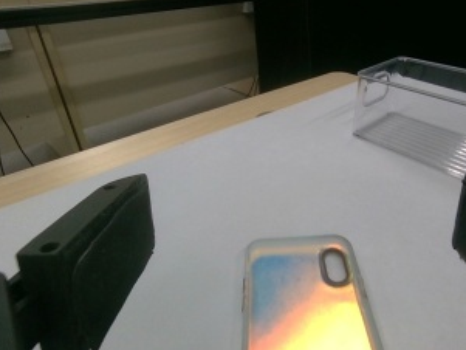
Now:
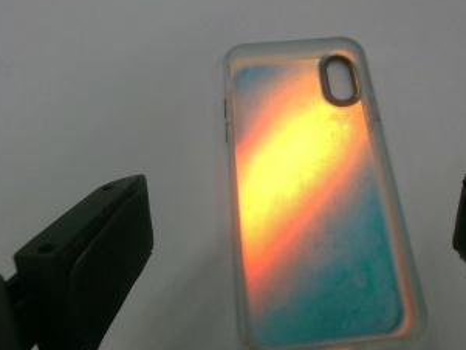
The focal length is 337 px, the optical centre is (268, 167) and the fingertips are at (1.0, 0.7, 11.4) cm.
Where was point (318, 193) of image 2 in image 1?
out of view
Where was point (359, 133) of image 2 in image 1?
[352, 309]
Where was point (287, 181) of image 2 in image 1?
[291, 348]
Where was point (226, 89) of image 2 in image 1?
[246, 271]
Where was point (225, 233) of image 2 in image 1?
out of view
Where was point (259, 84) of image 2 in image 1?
[271, 269]
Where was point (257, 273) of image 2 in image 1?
out of view
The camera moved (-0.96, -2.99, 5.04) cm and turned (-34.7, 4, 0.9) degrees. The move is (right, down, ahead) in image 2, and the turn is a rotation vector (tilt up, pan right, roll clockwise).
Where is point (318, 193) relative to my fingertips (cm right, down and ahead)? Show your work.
Match in image 1: out of view, so can't triangulate
Depth ≈ 15.8 cm
Right of the camera = (x - centre x) · depth / focal length = (318 - 268) · 15.8 / 337 = 2.3 cm
Down from the camera = (y - centre y) · depth / focal length = (193 - 167) · 15.8 / 337 = 1.2 cm
Offset = (right, down, depth) - fingertips = (2.3, 1.2, 15.8) - (1.0, 0.7, 11.4) = (1.3, 0.5, 4.4) cm
Would the fingertips close on that exact spot? no
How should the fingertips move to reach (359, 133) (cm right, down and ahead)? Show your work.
Match in image 1: (352, 309)
Lens distortion: small
Corrected for the turn = (352, 309) rotated by (34.7, -4, -0.9) degrees = (323, 95)
Disparity in y = 95 - 133 = -38 px
Pixels from centre = 95 - 167 = -72 px
Depth = (focal length · move down - pixels from centre · move ahead) / disparity = (337 · (-2.99) - (-72) · 5.04) / (-38) = (-1007.63 - (-362.88)) / (-38) = -644.75 / (-38) = 17.0 cm
Right of the camera = (x - centre x) · depth / focal length = (359 - 268) · 17.0 / 337 = 4.6 cm
Down from the camera = (y - centre y) · depth / focal length = (133 - 167) · 17.0 / 337 = -1.7 cm
Offset = (right, down, depth) - fingertips = (4.6, -1.7, 17.0) - (1.0, 0.7, 11.4) = (3.6, -2.4, 5.6) cm
Would the fingertips close on that exact spot? no
